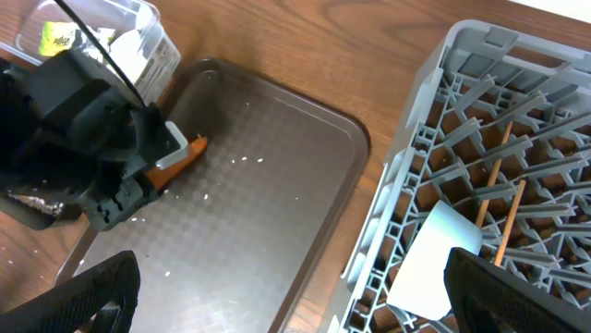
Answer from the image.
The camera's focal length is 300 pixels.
larger camera distance pixel <468, 99> or pixel <66, 54>: pixel <468, 99>
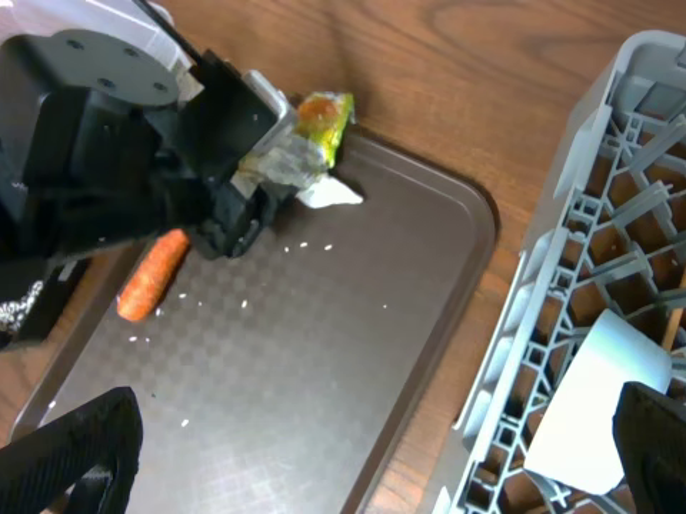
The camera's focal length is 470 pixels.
larger camera distance pixel <410, 54> or pixel <599, 426>: pixel <410, 54>
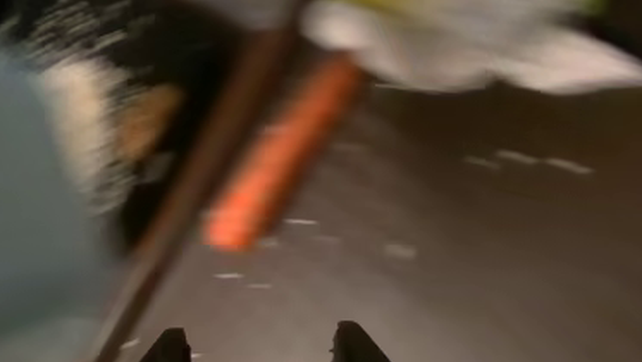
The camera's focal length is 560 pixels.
larger camera distance pixel <321, 257> or pixel <491, 7>: pixel <321, 257>
